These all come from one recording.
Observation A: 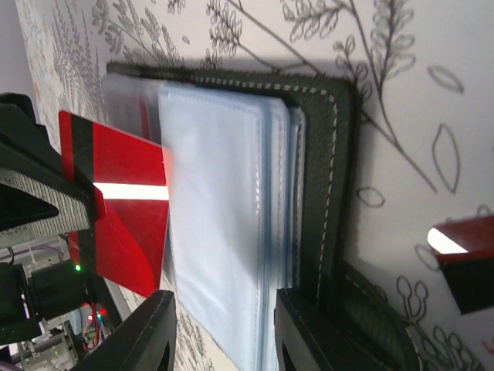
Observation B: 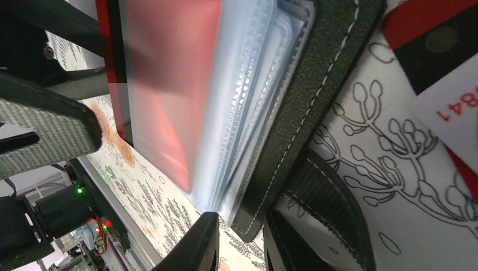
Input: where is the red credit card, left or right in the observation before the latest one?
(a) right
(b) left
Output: b
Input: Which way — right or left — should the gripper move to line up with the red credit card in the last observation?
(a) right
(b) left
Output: a
